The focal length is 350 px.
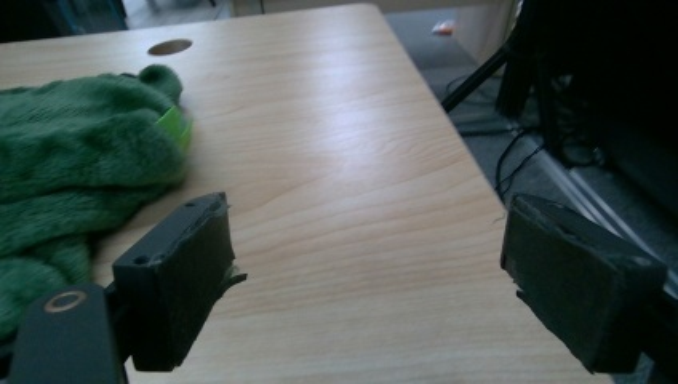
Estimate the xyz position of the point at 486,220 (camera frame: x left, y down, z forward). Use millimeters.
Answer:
(-76, 14, 176)

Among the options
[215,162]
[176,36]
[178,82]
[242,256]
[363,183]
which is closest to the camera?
[242,256]

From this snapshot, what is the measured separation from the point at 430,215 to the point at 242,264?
0.099m

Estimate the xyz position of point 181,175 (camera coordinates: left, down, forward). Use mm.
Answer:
(88, -10, 196)

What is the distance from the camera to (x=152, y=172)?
179 millimetres

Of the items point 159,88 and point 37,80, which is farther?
point 37,80

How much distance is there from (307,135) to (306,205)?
6.9cm

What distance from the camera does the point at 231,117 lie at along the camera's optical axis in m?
0.270

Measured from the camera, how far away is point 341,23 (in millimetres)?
408

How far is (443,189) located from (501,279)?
0.060 m

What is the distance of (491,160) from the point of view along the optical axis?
106.5 centimetres

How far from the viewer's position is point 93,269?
0.566ft

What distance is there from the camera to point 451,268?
15.8 cm

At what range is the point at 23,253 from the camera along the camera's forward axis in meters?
0.153

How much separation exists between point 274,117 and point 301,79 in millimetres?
64

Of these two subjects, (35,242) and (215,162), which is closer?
(35,242)

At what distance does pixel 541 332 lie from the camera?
0.133 meters
